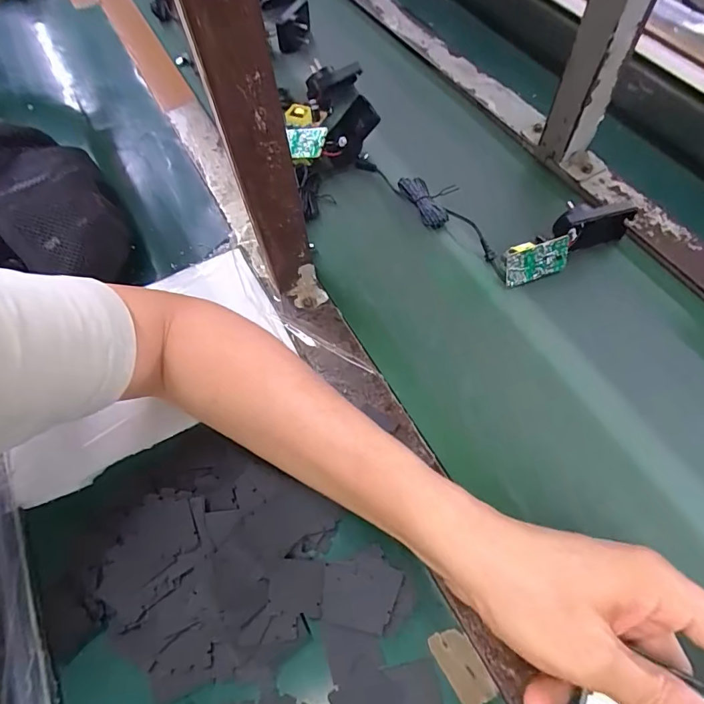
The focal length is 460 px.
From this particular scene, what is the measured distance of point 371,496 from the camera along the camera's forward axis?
248 mm

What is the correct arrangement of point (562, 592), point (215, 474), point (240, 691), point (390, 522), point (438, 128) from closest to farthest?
point (562, 592) → point (390, 522) → point (240, 691) → point (215, 474) → point (438, 128)

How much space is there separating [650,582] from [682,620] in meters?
0.021

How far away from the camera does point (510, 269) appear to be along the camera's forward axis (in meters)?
0.432

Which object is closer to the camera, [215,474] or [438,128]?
[215,474]

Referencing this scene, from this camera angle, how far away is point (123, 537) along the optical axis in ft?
1.077

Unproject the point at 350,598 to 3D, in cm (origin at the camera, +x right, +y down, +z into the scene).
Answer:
(-0.1, 17.3, 31.9)

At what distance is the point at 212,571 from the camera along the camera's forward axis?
317mm

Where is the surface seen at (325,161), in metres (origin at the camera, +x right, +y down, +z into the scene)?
(-0.031, -0.224, 0.536)

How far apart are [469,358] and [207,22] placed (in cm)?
31.7

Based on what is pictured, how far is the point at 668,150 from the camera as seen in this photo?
1.812 ft

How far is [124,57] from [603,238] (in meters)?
0.729

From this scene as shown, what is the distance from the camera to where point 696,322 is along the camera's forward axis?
42.8 centimetres

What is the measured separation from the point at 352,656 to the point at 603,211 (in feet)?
1.418

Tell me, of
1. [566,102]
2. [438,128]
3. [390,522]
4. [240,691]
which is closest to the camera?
[390,522]

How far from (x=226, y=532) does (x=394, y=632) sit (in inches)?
5.35

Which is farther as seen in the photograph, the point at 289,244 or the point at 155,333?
the point at 289,244

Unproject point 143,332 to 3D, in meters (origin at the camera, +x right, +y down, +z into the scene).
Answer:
(-0.144, -0.013, 0.317)

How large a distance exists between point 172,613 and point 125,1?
1033 millimetres

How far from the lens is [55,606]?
315 millimetres

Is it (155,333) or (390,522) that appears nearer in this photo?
(390,522)

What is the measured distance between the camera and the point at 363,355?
0.415 meters

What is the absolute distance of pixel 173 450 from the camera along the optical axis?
380 millimetres
